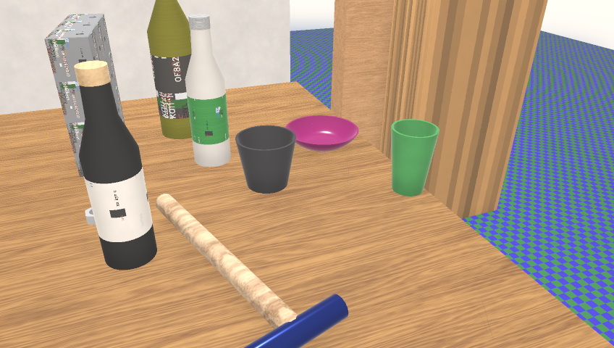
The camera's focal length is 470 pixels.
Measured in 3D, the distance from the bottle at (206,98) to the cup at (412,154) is 31.5 cm.
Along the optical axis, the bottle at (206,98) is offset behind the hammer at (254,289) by 22.7 cm.
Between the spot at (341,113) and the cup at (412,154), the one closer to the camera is the cup at (412,154).
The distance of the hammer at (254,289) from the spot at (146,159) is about 40.0 cm.
